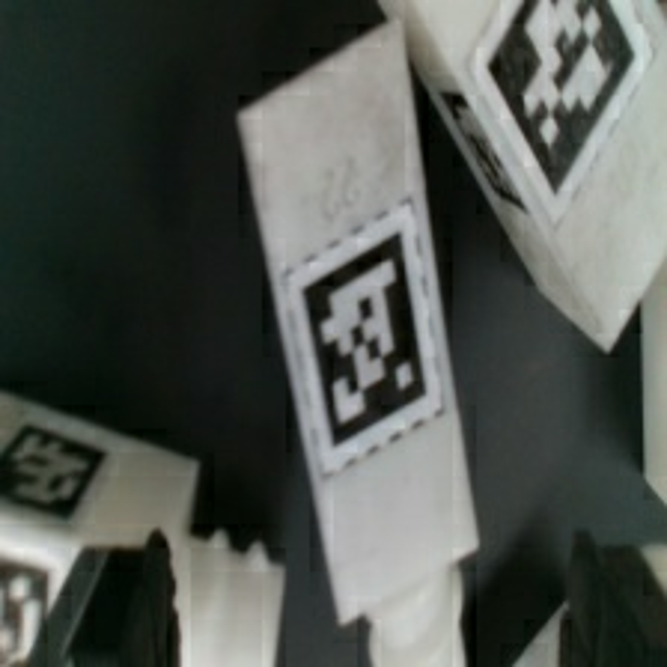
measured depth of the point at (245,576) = 11 cm.
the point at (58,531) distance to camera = 10 cm.
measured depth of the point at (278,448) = 13 cm.
